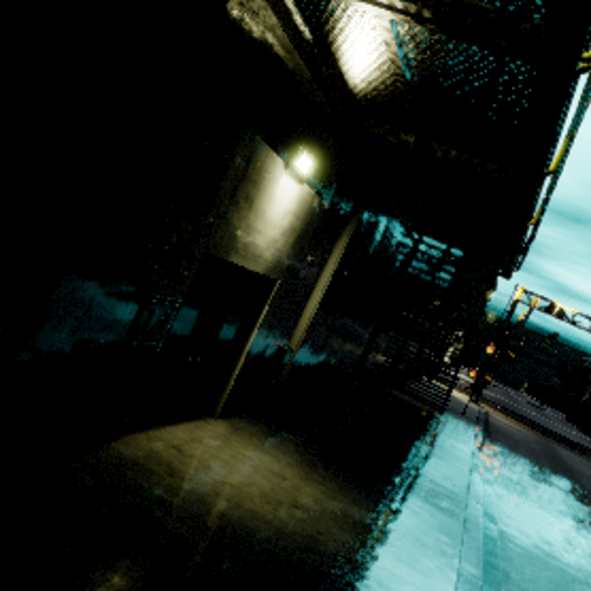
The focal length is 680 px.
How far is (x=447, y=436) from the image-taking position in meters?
21.2

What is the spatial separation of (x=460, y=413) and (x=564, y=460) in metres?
8.00

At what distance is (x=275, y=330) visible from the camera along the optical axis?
1153 cm

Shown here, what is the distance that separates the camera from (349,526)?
858 cm

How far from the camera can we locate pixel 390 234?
16739 mm

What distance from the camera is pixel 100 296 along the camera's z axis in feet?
20.5

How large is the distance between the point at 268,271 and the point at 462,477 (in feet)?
27.1

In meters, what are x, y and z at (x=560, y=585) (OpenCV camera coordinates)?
(4.45, 4.88, 11.30)

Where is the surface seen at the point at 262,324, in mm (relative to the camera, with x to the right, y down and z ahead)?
(-508, 473, 10780)

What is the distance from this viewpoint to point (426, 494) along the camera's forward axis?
12.2 m

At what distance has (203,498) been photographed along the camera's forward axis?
7.31 meters

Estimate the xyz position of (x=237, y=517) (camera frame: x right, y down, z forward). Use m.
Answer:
(-0.61, 2.38, 7.21)

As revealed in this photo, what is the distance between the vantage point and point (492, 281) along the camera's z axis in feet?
56.6

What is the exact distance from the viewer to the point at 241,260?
889 cm
